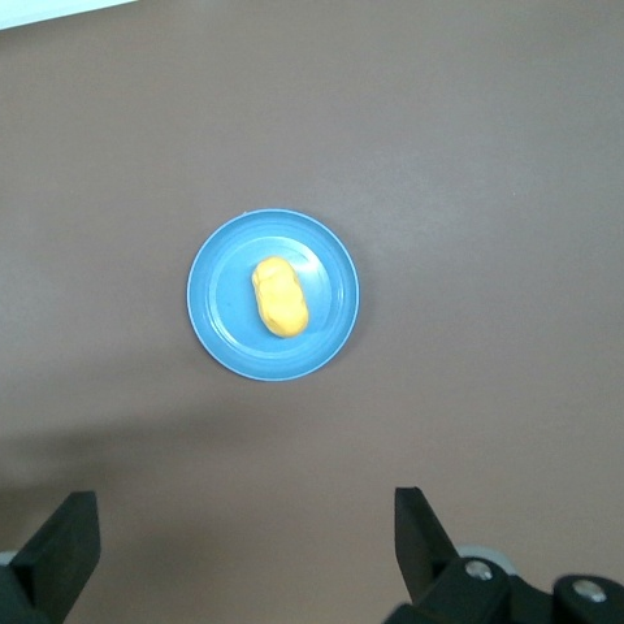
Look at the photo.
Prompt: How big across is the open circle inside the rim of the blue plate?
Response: 0.18 m.

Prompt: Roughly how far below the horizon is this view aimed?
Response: 86 deg.

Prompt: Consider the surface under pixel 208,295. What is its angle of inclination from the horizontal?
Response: 20 deg.

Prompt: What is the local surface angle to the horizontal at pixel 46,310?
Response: 0 deg.

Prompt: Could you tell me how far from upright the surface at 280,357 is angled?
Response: 74 deg.

